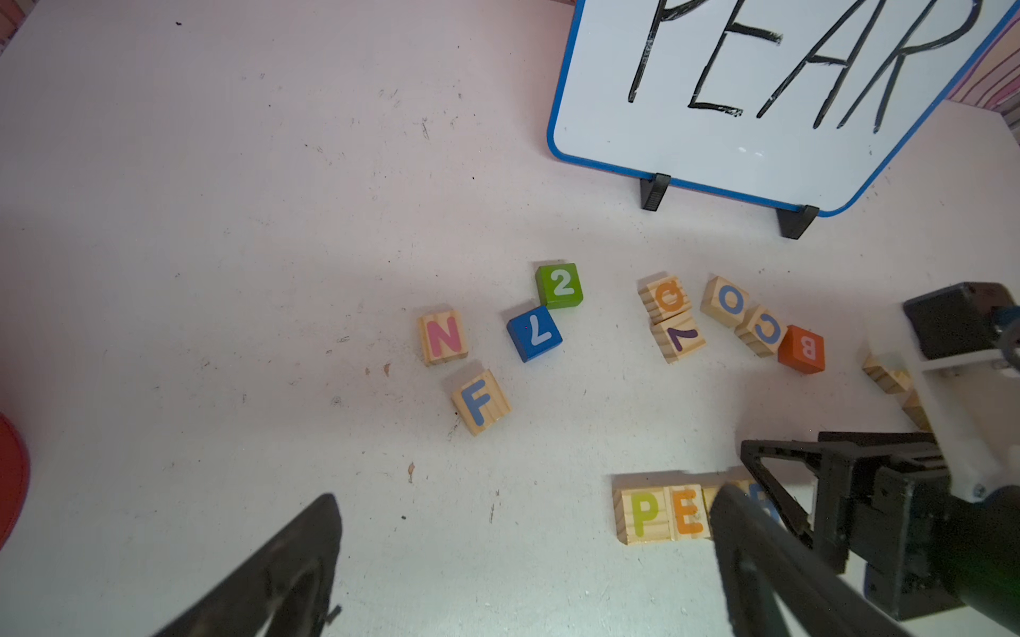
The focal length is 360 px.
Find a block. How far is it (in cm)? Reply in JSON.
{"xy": [558, 280], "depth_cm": 26.9}
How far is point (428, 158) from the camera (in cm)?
30.0
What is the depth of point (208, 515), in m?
0.196
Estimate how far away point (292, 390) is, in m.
0.223
